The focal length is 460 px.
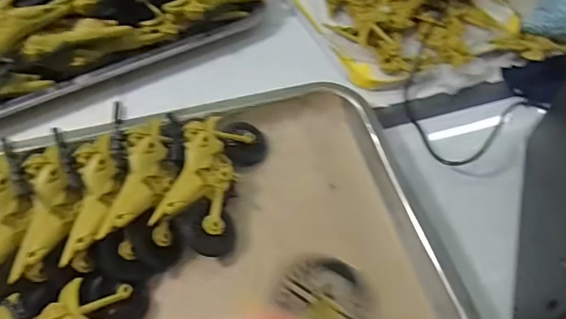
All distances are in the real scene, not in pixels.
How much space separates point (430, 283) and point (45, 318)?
242 millimetres

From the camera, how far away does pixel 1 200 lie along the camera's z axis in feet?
1.012

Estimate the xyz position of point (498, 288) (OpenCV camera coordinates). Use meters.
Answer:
(0.150, 0.090, 0.318)

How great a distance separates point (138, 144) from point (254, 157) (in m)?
0.092

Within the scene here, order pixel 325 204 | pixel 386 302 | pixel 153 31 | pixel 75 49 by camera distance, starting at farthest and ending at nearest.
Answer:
pixel 153 31
pixel 75 49
pixel 325 204
pixel 386 302

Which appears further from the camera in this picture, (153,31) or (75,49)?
(153,31)

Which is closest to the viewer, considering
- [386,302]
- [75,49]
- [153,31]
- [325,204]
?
[386,302]

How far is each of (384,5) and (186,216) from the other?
0.941ft

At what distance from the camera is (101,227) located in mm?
298

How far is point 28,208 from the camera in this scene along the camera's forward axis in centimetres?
31.0

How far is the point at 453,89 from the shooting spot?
0.423 metres

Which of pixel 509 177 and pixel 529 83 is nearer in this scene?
pixel 509 177

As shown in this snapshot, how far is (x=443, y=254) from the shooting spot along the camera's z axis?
32.0 cm

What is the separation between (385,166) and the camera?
14.36 inches

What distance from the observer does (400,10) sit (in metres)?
0.454

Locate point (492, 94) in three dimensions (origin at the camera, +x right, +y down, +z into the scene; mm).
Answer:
(194, -60, 422)

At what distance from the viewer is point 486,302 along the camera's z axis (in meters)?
0.314

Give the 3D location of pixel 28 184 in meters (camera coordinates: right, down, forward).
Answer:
(-0.174, 0.017, 0.313)

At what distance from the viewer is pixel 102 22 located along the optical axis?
41.0 centimetres

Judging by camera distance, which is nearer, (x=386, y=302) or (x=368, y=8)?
(x=386, y=302)

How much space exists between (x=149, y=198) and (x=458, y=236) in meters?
0.229

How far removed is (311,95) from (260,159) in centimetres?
7.5

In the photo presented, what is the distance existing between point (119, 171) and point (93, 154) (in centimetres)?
2.3
